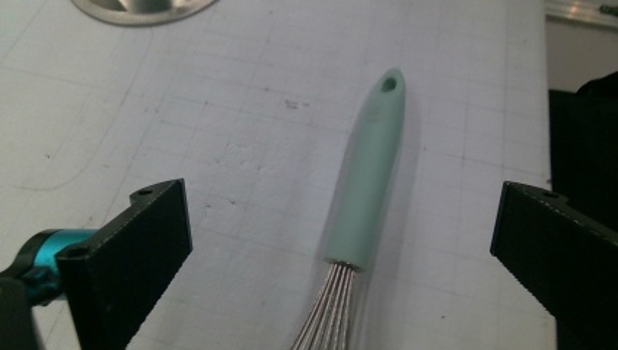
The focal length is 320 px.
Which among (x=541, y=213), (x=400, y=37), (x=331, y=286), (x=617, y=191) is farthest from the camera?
(x=617, y=191)

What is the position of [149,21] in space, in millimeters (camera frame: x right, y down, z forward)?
(-118, -114, 233)

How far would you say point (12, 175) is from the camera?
194 mm

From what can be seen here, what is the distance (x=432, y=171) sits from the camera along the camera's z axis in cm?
19.0

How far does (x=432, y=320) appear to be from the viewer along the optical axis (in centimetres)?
16.1

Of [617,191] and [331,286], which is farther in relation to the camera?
[617,191]

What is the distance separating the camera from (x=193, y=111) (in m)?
0.208

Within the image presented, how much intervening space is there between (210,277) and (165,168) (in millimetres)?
73

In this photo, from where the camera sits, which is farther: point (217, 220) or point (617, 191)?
point (617, 191)

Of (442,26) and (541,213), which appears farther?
(442,26)

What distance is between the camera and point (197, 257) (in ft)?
0.571

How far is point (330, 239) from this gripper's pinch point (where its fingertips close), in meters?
0.050

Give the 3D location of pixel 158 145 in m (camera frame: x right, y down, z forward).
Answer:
(-0.096, -0.019, 0.200)

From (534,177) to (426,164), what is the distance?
64 mm

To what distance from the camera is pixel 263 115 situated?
20.6cm

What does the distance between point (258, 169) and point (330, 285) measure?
0.079 m

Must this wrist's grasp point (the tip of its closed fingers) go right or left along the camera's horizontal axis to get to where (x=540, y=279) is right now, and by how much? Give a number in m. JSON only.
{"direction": "right", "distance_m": 0.036}

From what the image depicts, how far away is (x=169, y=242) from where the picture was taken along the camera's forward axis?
3.18 inches

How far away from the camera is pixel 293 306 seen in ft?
0.539

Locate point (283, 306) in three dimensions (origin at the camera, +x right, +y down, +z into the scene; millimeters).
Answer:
(-13, 69, 164)

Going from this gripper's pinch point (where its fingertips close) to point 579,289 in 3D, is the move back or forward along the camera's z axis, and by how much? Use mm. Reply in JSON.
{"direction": "back", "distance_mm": 60}

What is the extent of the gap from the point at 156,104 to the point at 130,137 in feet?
0.092

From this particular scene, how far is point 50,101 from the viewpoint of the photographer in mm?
213

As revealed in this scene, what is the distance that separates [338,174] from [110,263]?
0.468 ft

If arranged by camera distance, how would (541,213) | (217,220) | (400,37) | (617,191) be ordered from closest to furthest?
(541,213)
(217,220)
(400,37)
(617,191)

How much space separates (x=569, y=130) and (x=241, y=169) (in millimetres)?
302

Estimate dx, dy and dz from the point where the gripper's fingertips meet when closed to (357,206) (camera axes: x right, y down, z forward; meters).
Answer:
(0.015, 0.008, 0.045)
